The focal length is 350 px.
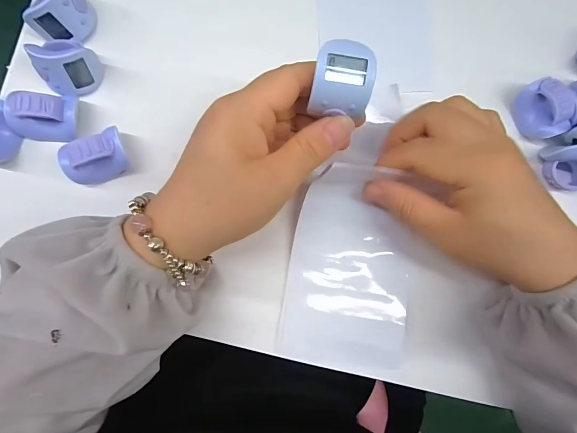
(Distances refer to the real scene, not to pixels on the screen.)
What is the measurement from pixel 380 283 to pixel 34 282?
8.22 inches

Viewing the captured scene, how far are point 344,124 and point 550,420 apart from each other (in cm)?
22.0

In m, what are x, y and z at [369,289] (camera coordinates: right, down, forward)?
(0.059, 0.054, 0.259)

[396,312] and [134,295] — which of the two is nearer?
[134,295]

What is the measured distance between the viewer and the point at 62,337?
0.168m

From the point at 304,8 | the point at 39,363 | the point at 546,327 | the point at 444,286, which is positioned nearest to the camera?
the point at 39,363

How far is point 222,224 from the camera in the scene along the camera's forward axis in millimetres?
176

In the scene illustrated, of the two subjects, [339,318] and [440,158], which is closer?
[440,158]

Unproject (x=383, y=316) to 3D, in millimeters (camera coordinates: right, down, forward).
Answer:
(68, 72, 254)

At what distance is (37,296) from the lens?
6.68 inches

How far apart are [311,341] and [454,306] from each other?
10.3cm

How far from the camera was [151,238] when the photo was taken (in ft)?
0.577

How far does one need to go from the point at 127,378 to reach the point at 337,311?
141 millimetres

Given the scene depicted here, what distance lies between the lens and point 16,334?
0.560ft

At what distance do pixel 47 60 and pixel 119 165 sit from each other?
7.5 cm

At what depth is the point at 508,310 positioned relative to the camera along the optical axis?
21.6 cm

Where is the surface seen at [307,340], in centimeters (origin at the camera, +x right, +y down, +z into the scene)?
(1.4, 8.9, 25.4)

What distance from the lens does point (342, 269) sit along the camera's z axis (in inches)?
10.39

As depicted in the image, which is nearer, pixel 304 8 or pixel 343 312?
pixel 343 312

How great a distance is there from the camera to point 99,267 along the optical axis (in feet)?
0.563

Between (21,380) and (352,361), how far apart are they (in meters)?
0.193

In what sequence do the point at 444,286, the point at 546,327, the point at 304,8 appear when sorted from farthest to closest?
the point at 304,8 → the point at 444,286 → the point at 546,327

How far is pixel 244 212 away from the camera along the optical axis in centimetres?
17.6
